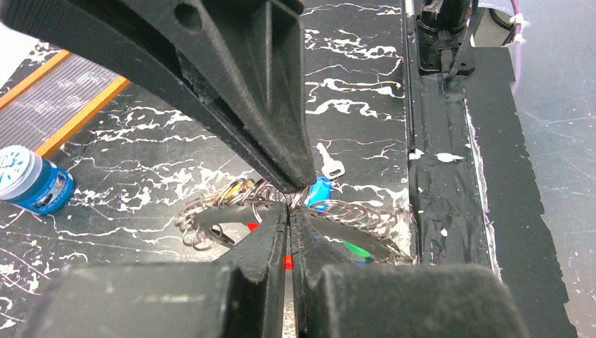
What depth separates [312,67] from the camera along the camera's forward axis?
0.45 metres

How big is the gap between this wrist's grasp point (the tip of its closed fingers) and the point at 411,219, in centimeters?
21.3

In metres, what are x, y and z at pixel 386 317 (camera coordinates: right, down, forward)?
(0.009, 0.014, 0.030)

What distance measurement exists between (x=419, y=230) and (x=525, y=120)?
0.621 feet

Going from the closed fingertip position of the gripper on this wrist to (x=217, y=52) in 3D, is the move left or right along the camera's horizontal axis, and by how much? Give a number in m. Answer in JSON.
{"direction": "left", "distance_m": 0.023}

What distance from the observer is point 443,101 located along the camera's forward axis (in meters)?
0.38

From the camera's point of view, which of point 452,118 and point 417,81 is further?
point 417,81

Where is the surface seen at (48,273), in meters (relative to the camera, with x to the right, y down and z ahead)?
(-0.285, 0.118, 0.350)

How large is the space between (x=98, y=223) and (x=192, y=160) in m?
0.14

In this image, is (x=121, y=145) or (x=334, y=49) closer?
(x=121, y=145)

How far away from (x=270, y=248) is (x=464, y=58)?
1.412ft

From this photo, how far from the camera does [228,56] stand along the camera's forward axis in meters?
0.10

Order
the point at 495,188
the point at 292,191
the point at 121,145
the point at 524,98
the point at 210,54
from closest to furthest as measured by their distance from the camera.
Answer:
1. the point at 210,54
2. the point at 292,191
3. the point at 495,188
4. the point at 524,98
5. the point at 121,145

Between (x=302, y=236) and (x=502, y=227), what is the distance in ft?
0.94

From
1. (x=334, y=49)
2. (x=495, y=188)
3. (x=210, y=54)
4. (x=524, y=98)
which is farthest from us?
(x=334, y=49)

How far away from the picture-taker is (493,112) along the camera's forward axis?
1.184 feet

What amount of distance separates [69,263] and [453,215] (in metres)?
0.43

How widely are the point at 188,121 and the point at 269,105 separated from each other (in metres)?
0.35

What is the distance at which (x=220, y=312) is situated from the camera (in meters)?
0.03

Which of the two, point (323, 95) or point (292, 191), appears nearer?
point (292, 191)

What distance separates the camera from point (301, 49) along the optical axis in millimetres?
141

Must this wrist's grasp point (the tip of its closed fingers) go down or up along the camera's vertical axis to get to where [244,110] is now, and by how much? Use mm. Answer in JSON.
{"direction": "up", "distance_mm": 40}

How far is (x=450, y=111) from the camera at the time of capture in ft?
1.23

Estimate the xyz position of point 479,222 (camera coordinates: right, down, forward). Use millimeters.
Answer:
(188, 51, 303)

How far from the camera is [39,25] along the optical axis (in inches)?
3.78

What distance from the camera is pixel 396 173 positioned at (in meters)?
0.34

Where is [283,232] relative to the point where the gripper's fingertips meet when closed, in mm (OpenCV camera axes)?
(-1, 4, -41)
